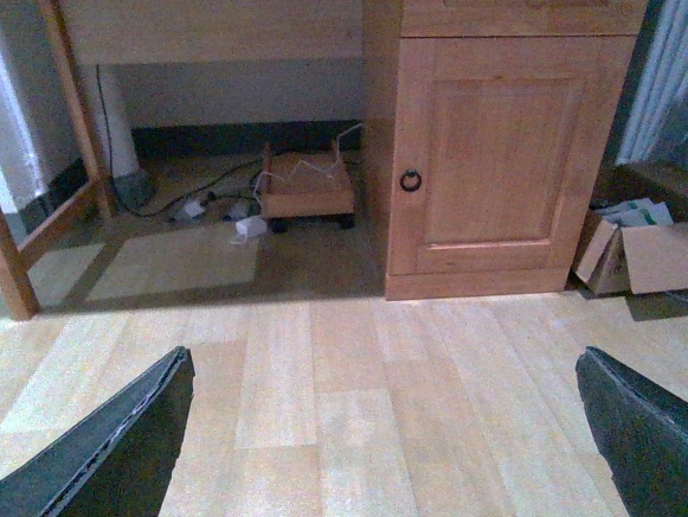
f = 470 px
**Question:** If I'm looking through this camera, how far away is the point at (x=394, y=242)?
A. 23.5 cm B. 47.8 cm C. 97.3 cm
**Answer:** C.

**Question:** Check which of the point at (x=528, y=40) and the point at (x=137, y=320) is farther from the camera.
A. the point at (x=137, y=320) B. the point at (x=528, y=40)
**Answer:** A.

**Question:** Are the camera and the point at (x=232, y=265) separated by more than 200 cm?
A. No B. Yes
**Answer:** A.

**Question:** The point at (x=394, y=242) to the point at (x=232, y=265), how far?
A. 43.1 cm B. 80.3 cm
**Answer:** A.

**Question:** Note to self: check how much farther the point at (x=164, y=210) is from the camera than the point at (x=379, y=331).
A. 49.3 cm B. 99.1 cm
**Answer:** A.

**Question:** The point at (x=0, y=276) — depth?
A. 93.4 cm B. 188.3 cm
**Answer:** A.

